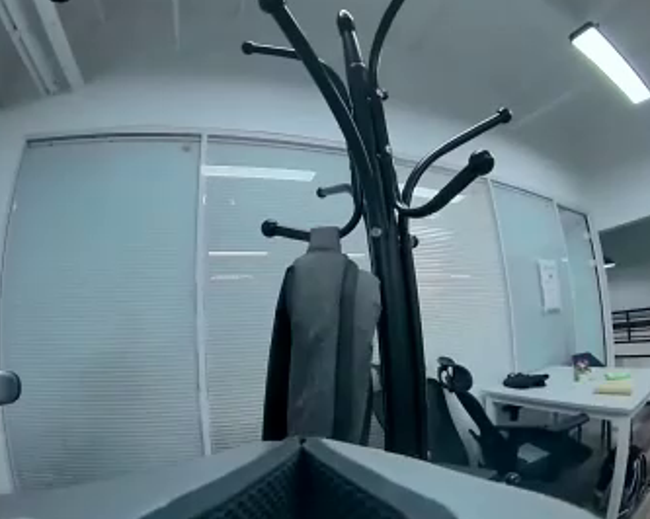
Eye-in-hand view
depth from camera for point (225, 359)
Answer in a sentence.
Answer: I'd say 1.31 metres.
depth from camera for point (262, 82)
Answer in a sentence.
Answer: I'd say 1.77 metres.
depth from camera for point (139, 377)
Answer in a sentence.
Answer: I'd say 1.15 metres.
